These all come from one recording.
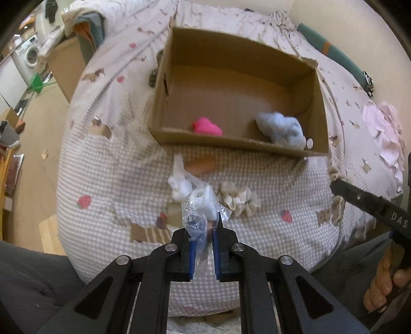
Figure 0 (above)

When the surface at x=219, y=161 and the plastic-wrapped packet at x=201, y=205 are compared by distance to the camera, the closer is the plastic-wrapped packet at x=201, y=205.
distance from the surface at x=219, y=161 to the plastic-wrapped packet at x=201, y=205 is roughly 5.9 inches
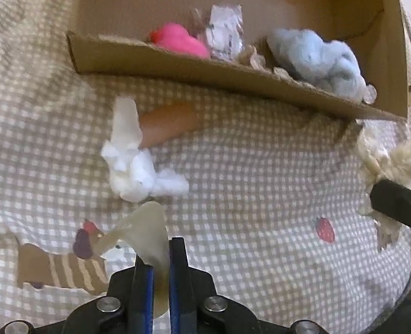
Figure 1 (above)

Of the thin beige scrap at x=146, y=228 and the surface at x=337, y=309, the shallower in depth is the thin beige scrap at x=146, y=228.
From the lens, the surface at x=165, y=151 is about 8.0 inches away.
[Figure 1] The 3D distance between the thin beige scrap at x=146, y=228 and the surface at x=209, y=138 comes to 4.6 inches.
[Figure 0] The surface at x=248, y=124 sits 11.1 inches from the camera.
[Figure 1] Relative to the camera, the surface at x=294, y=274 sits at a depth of 8.5 inches.
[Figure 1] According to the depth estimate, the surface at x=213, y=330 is 2.9 inches from the camera.
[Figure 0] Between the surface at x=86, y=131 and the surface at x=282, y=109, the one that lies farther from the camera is the surface at x=282, y=109.
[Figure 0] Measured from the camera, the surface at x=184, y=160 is 9.3 inches away.
